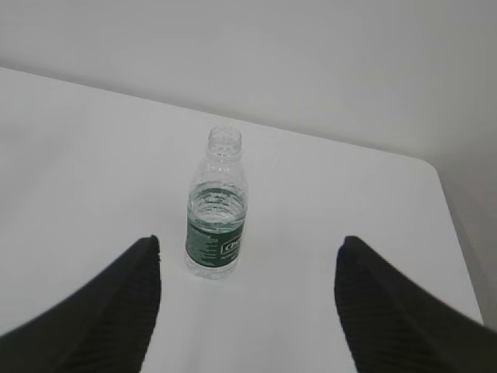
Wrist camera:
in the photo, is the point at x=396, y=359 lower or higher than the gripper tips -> lower
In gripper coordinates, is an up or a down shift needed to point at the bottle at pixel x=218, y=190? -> down
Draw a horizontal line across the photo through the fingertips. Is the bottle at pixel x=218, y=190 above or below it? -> above
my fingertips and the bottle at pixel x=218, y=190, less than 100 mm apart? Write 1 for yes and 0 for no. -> 0
